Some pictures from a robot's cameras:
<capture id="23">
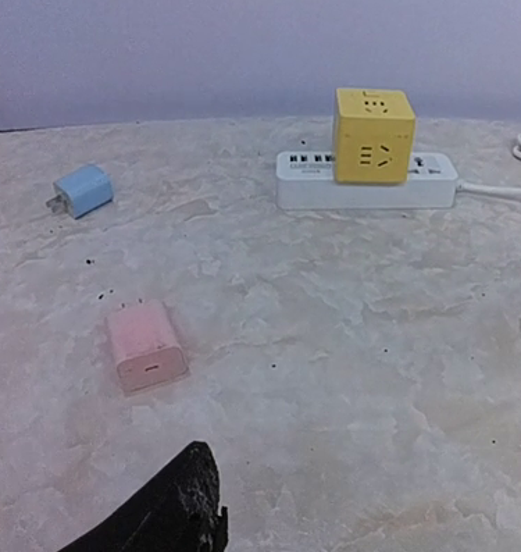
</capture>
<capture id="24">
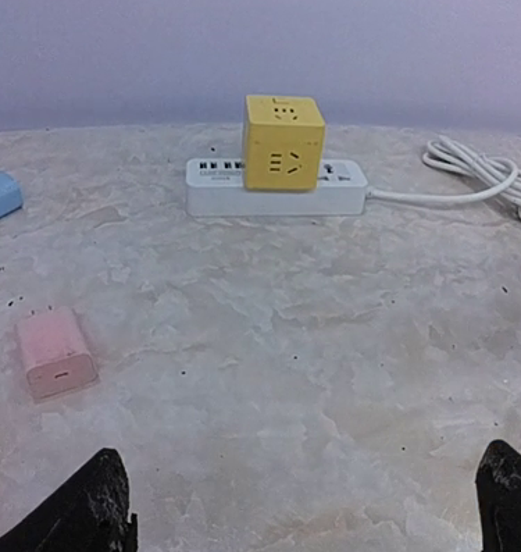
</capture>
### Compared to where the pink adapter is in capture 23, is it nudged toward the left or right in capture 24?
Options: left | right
left

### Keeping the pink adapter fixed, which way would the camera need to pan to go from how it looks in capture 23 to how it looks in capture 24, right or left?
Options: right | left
right

